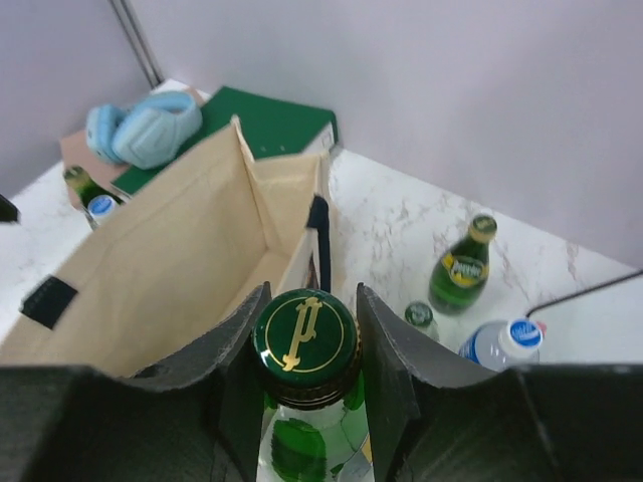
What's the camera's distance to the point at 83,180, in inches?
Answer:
around 20.0 inches
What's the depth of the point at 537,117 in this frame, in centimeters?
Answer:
around 49.6 centimeters
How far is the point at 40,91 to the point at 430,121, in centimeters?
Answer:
around 73.9 centimeters
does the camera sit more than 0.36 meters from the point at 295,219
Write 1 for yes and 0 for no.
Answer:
1
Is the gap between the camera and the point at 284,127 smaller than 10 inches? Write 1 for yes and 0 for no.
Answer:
0
